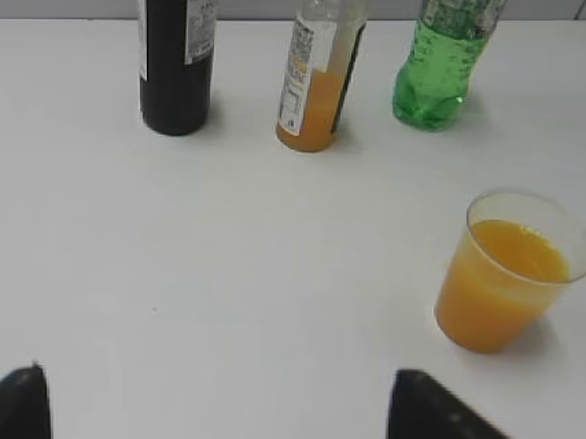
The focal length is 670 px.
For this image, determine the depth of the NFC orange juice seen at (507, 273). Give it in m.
0.381 m.
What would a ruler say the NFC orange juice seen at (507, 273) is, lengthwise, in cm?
8.4 cm.
